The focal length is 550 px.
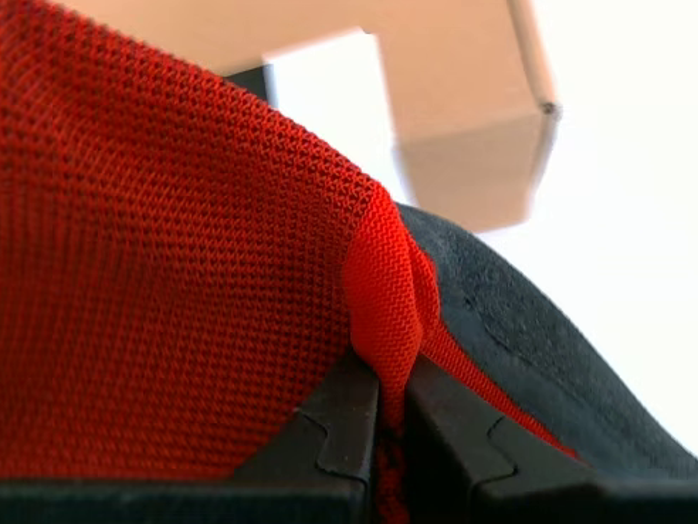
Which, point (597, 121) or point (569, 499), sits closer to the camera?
point (569, 499)

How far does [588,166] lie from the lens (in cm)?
27.5

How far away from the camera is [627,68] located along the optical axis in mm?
280

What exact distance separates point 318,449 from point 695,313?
0.822ft

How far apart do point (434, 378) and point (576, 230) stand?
212 mm

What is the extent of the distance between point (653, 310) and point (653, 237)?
0.035 metres

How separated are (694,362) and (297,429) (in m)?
0.246

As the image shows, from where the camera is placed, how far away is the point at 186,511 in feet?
0.111

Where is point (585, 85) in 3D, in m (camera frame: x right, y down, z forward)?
(0.120, -0.089, 0.282)

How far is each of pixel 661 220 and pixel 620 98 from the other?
6.5 centimetres

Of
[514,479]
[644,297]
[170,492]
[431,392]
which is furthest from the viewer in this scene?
[644,297]

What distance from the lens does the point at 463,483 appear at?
60 millimetres

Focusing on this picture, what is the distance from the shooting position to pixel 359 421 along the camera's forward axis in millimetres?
71

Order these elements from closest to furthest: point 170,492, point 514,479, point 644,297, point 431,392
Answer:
point 170,492 < point 514,479 < point 431,392 < point 644,297

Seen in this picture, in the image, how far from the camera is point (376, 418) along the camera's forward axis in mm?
76

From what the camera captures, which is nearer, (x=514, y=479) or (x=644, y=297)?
(x=514, y=479)

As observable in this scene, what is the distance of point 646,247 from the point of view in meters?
0.264

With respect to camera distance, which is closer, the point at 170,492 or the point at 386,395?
the point at 170,492

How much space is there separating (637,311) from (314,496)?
26.5 centimetres

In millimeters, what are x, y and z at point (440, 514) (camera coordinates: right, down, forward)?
(11, 32, 68)

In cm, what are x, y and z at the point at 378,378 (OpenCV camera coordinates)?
(0.5, 1.9, 8.8)

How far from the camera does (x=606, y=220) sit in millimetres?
270

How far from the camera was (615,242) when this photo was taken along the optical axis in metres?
0.267
